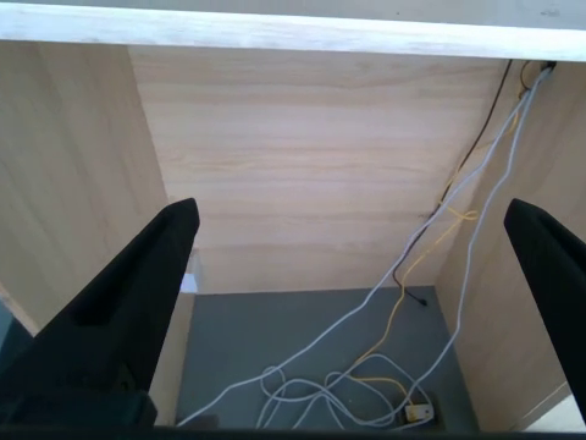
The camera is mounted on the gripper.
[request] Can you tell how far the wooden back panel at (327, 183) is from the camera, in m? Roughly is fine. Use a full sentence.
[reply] The wooden back panel at (327, 183) sits 0.95 m from the camera.
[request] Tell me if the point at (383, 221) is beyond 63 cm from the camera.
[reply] yes
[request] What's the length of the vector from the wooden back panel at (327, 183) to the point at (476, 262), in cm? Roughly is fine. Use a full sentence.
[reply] A straight line from the wooden back panel at (327, 183) to the point at (476, 262) would be 42 cm long.
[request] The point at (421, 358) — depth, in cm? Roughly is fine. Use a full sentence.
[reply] Seen from the camera, the point at (421, 358) lies at a depth of 109 cm.
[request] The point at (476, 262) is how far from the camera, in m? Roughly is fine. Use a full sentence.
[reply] The camera is separated from the point at (476, 262) by 0.98 m.
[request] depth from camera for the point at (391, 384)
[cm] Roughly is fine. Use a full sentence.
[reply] The point at (391, 384) appears at a camera distance of 105 cm.
